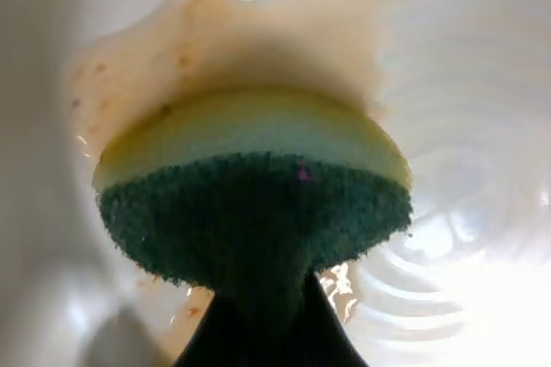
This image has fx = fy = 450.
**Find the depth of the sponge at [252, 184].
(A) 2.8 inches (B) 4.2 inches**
(A) 2.8 inches

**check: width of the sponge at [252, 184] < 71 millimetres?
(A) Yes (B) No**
(A) Yes

